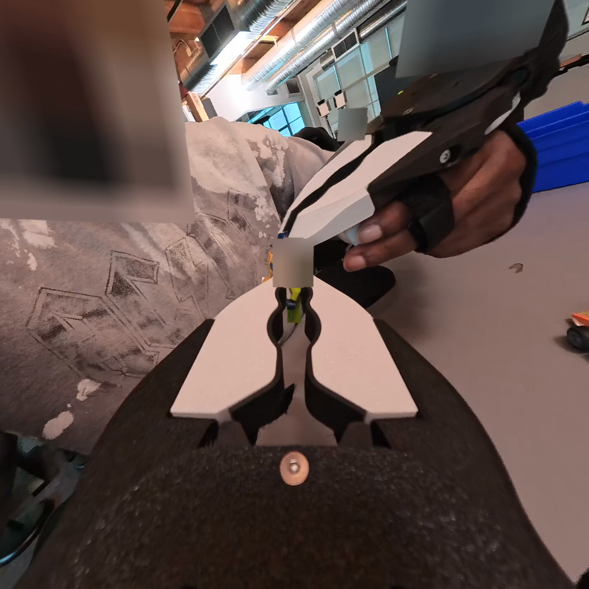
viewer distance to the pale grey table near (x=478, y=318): 11in
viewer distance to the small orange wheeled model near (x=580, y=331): 8in
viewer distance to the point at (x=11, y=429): 8in
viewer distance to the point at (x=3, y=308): 8in
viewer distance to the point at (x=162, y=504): 2in
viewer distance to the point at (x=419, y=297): 14in
